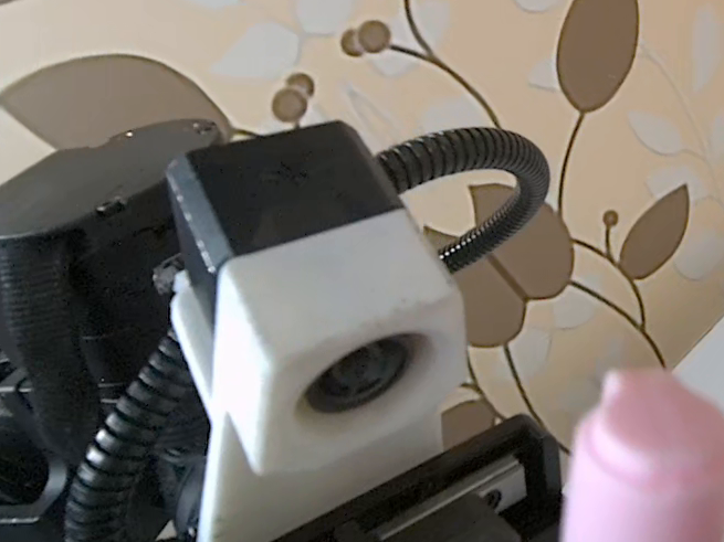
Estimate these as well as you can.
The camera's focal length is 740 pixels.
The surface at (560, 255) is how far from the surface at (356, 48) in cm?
~26.8 centimeters
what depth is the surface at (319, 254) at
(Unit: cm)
It's about 12.5 centimeters away.
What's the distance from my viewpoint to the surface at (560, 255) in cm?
Depth: 74.9 centimeters.
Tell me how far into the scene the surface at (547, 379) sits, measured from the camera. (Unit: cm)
Approximately 77.6 centimeters.
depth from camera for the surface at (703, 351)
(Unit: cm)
Maybe 67.6 centimeters.
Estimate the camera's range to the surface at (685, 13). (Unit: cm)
It's about 70.2 centimeters away.
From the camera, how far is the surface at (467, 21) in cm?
Maybe 70.2 centimeters.
